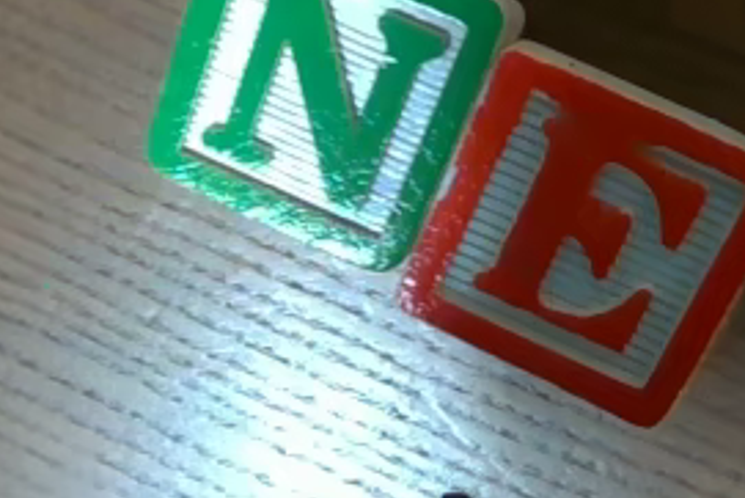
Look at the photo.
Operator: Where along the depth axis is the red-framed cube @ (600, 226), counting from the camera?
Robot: 8.5 centimetres or so.
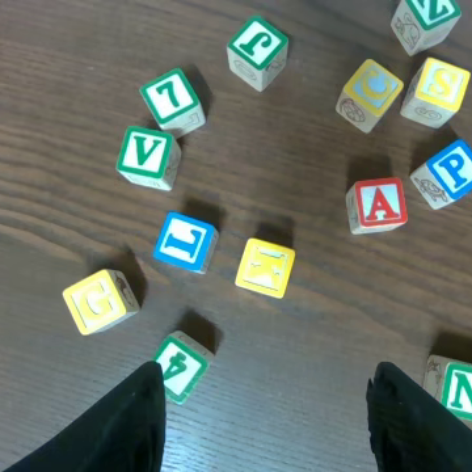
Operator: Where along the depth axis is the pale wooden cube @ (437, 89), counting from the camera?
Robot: 27.2 centimetres or so.
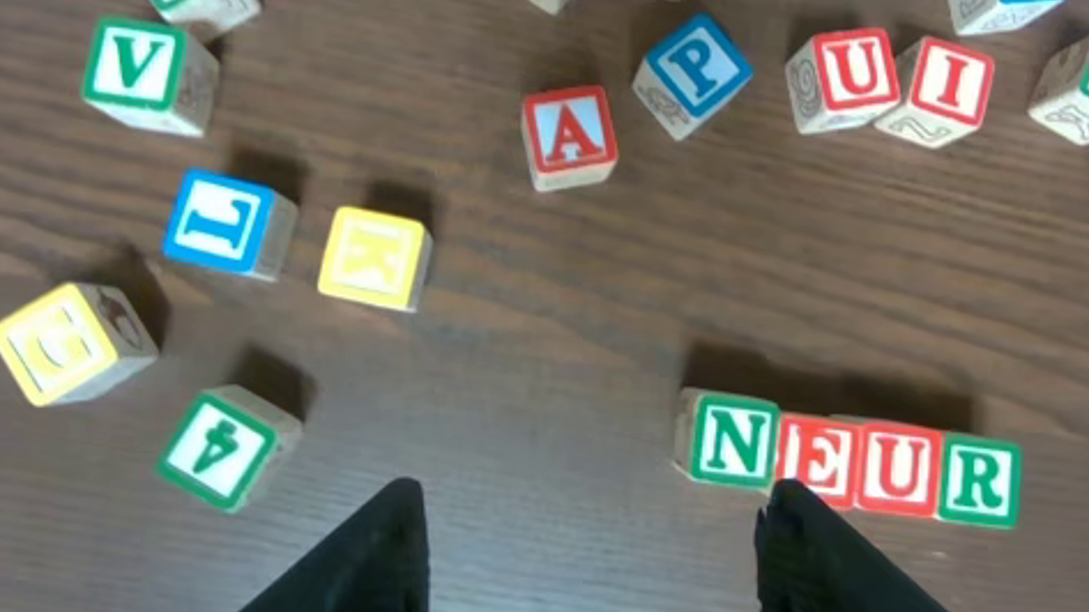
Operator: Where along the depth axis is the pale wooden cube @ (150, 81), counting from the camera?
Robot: 25.2 centimetres or so.
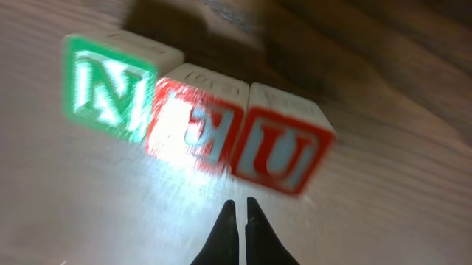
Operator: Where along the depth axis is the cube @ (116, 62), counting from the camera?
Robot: 7.3 centimetres or so.
